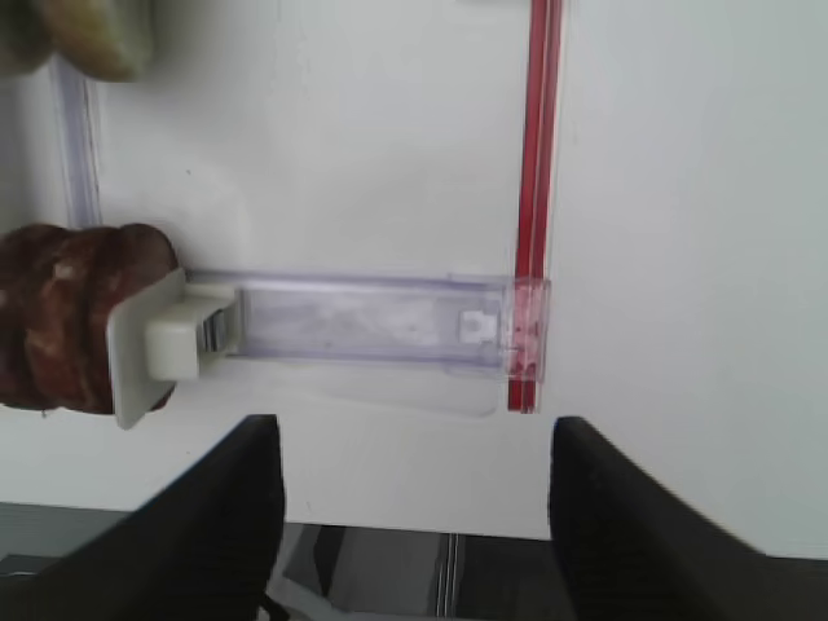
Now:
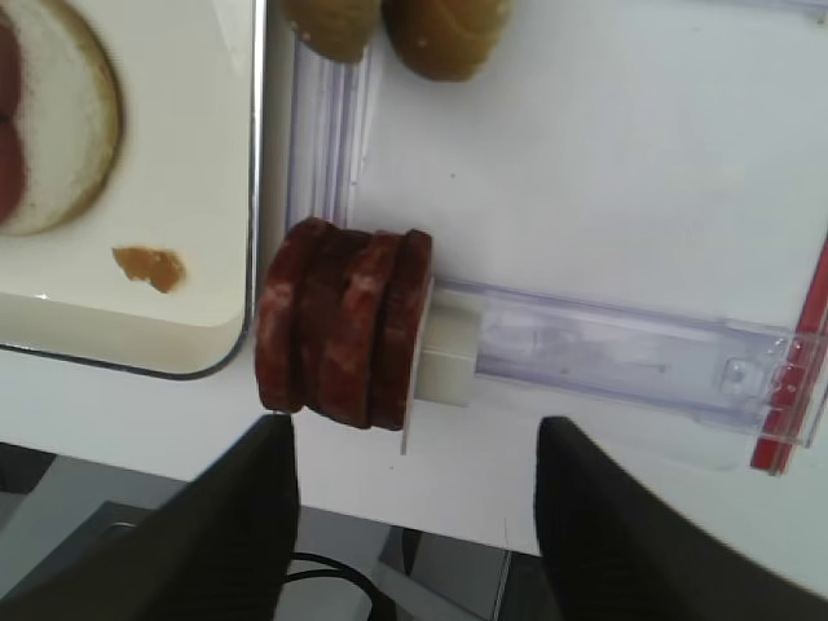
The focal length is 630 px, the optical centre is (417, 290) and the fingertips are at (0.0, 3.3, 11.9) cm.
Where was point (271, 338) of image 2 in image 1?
out of view
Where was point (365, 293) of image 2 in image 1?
[59, 280]
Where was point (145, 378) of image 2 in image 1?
out of view
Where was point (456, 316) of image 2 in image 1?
[196, 302]
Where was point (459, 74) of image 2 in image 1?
[114, 70]
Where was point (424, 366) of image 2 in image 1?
[147, 346]
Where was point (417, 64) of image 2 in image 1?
[84, 68]
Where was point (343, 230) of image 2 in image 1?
[69, 232]
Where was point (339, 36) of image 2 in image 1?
out of view
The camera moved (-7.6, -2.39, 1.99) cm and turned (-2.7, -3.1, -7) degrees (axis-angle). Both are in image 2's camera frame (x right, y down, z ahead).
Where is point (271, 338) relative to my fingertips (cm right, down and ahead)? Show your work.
In image 1: out of view, so can't triangulate
Depth ≈ 17.2 cm
Right of the camera = (x − centre x) × depth / focal length = (271 − 417) × 17.2 / 630 = -4.0 cm
Down from the camera = (y − centre y) × depth / focal length = (338 − 290) × 17.2 / 630 = 1.3 cm
Offset = (right, down, depth) − fingertips = (-4.0, 1.3, 17.2) − (0.0, 3.3, 11.9) = (-4.0, -2.0, 5.3) cm
Would the fingertips close on that exact spot? no
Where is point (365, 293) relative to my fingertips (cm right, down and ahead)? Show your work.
In image 1: (59, 280)
Lens distortion: small
Corrected for the turn = (59, 280) rotated by (2.7, 3.1, 7) degrees = (107, 211)
Parallax in x = 107 − 365 = -258 px
Pixels from centre = 107 − 417 = -310 px
Depth = (focal length × move right − pixels from centre × move ahead) / parallax = (630 × (-7.6) − (-310) × 1.99) / (-258) = (-4788 − (-616.9)) / (-258) = -4171.1 / (-258) = 16.2 cm
Right of the camera = (x − centre x) × depth / focal length = (365 − 417) × 16.2 / 630 = -1.3 cm
Down from the camera = (y − centre y) × depth / focal length = (293 − 290) × 16.2 / 630 = 0.1 cm
Offset = (right, down, depth) − fingertips = (-1.3, 0.1, 16.2) − (0.0, 3.3, 11.9) = (-1.3, -3.2, 4.3) cm
Would the fingertips close on that exact spot? no
